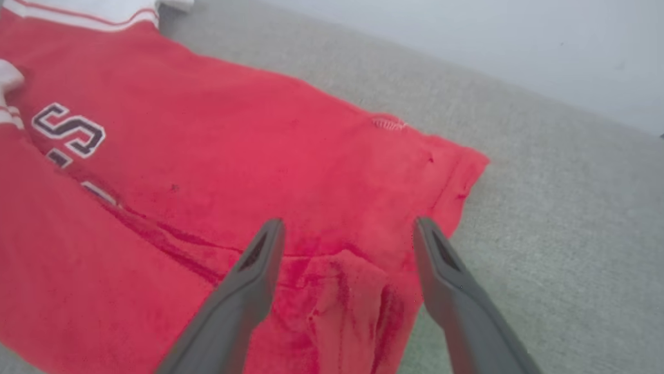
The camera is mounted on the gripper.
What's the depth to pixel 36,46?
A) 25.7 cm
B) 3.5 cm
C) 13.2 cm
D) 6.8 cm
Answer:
A
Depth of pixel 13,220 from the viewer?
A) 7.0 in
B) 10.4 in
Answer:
A
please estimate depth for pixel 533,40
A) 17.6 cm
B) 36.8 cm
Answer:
B
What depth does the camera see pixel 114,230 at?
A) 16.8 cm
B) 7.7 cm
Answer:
A
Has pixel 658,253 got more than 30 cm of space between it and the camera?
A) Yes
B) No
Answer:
B
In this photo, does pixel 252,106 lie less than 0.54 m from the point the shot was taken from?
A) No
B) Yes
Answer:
B
